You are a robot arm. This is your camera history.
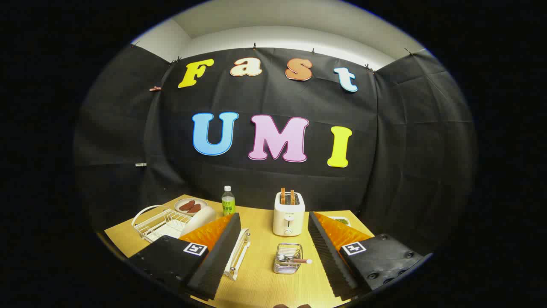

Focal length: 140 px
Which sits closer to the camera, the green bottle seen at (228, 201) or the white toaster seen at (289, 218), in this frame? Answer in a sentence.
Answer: In the comparison between the green bottle seen at (228, 201) and the white toaster seen at (289, 218), the closer to the camera is the white toaster.
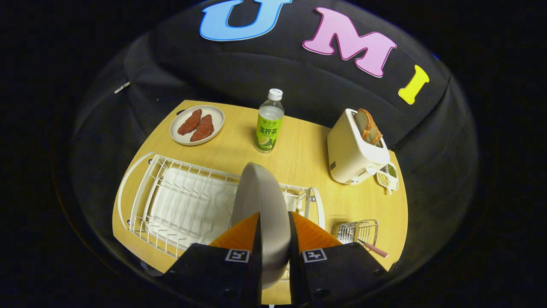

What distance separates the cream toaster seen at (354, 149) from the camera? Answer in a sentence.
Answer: The depth at the cream toaster seen at (354, 149) is 307 mm.
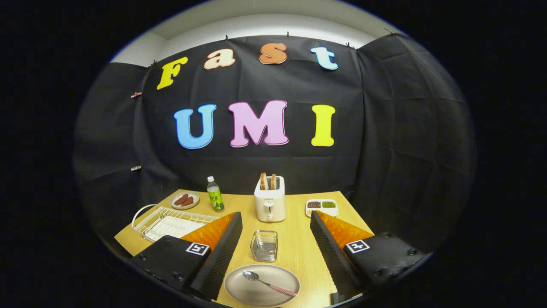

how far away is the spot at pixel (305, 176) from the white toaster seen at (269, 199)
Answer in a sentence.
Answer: Taking depth into account, the white toaster seen at (269, 199) and the spot at pixel (305, 176) are 434 mm apart.
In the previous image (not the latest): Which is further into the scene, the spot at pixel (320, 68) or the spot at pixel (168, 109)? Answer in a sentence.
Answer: Ranking the spot at pixel (320, 68) and the spot at pixel (168, 109) by depth, the farther comes out as the spot at pixel (168, 109).
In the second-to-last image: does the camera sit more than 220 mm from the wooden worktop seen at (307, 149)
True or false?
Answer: True
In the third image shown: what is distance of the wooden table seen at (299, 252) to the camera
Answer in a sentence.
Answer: From where the picture was taken, the wooden table seen at (299, 252) is about 365 mm away.
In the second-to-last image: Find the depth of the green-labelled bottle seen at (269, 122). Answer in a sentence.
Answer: The range from the camera to the green-labelled bottle seen at (269, 122) is 317 mm.
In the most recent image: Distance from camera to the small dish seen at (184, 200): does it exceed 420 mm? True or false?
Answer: True
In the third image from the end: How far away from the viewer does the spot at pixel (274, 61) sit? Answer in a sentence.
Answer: Seen from the camera, the spot at pixel (274, 61) lies at a depth of 784 mm.
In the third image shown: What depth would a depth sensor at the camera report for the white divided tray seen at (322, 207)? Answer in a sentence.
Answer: The white divided tray seen at (322, 207) appears at a camera distance of 617 mm.
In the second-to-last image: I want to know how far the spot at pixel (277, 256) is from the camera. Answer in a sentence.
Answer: From where the picture was taken, the spot at pixel (277, 256) is about 74 mm away.
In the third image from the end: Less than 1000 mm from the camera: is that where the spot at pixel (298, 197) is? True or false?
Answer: True
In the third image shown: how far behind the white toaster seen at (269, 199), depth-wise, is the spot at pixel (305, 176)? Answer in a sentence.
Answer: The spot at pixel (305, 176) is farther from the camera than the white toaster seen at (269, 199) by 376 mm.
